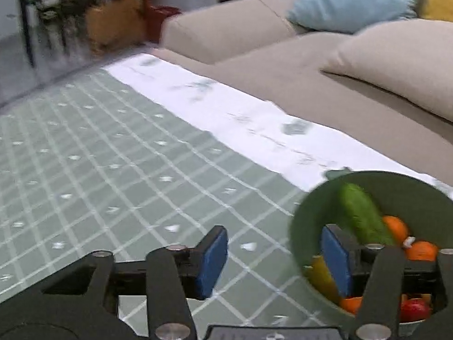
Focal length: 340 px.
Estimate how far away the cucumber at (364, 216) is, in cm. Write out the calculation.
Physical size ≈ 3.4 cm
Endpoints: (350, 224), (378, 209)
Size in pixels = √((378 − 350)² + (224 − 209)²) = 32 px
Distance from the camera = focal length × physical size ÷ size in pixels = 340 × 3.4 ÷ 32 = 36.1 cm
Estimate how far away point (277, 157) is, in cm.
54.3
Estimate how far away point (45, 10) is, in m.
2.56
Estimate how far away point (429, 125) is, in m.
0.61
